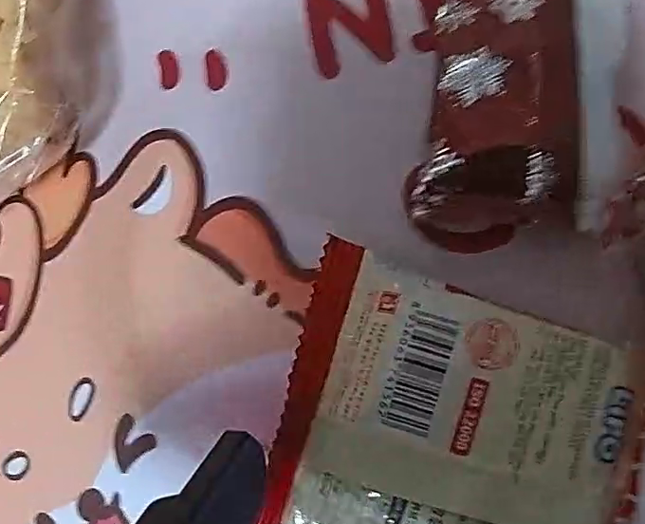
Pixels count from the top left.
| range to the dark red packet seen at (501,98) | 13.1 centimetres. |
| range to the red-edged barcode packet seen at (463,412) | 11.8 centimetres. |
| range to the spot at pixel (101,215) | 15.6 centimetres. |
